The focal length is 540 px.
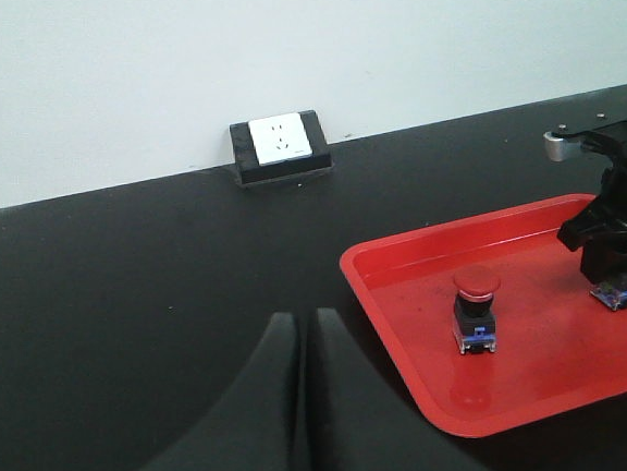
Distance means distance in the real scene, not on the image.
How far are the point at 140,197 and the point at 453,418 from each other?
60.0 cm

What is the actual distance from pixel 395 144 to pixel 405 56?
147 millimetres

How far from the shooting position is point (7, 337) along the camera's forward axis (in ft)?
1.901

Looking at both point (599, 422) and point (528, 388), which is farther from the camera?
point (528, 388)

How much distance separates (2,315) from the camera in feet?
2.011

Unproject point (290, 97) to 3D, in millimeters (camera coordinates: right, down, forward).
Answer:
(-38, -228, 875)

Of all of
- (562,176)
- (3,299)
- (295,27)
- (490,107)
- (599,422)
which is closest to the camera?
(599,422)

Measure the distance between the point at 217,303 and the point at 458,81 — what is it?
1.987 feet

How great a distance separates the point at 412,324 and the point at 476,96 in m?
0.582

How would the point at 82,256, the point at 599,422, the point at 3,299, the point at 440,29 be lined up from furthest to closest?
the point at 440,29 > the point at 82,256 > the point at 3,299 > the point at 599,422

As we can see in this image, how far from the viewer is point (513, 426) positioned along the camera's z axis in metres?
0.390

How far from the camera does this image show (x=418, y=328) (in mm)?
521

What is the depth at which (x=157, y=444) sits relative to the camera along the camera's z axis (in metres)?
0.446

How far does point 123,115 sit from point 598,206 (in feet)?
2.187

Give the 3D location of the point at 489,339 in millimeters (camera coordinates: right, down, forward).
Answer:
(153, 90, 474)

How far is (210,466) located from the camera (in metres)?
0.064

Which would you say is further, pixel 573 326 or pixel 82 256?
pixel 82 256

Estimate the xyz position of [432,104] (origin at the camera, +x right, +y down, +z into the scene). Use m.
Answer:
(0.212, -0.233, 0.945)

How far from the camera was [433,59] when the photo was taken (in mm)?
902

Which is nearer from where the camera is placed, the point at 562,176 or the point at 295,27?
the point at 562,176

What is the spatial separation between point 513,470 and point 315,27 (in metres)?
0.667

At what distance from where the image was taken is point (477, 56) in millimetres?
919

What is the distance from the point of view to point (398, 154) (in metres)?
0.868
